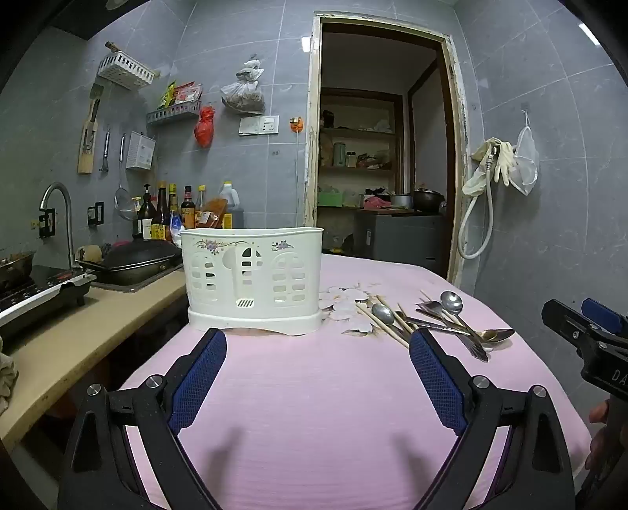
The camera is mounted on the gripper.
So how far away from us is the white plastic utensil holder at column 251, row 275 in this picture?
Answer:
Around 27.4 cm
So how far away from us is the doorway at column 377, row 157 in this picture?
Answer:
Around 214.5 cm
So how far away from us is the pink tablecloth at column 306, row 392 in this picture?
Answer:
Around 19.3 cm
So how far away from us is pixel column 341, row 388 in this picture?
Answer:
Around 20.0 cm
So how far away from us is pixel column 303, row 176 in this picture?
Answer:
Around 94.7 cm
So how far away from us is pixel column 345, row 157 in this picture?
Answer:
Around 211.3 cm
